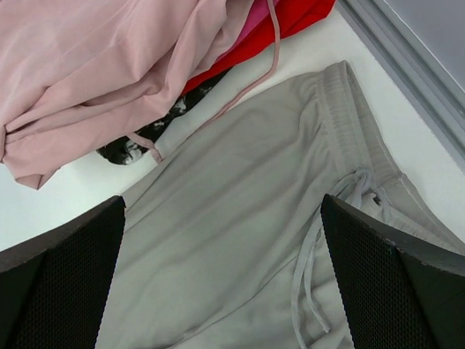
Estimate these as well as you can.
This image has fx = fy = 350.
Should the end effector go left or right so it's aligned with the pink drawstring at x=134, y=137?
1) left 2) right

1

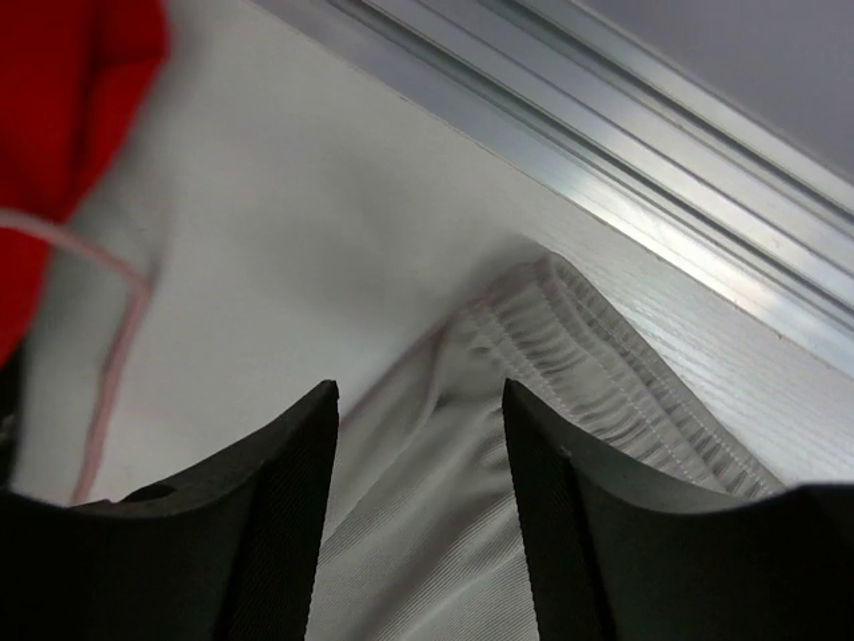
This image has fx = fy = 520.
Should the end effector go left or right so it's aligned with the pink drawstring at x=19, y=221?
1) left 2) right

1

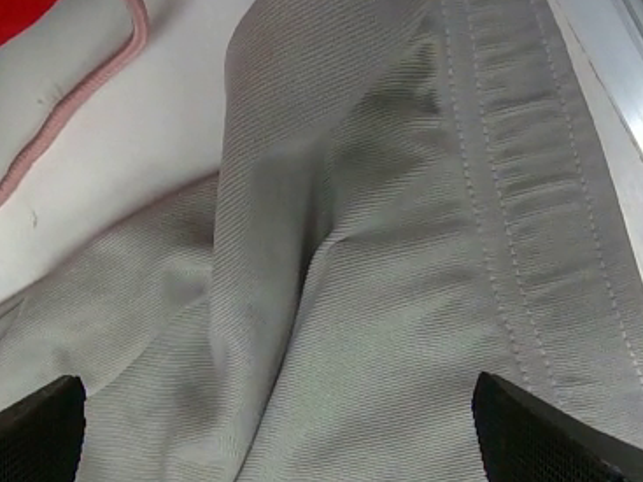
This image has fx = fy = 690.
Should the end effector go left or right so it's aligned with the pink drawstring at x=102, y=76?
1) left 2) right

1

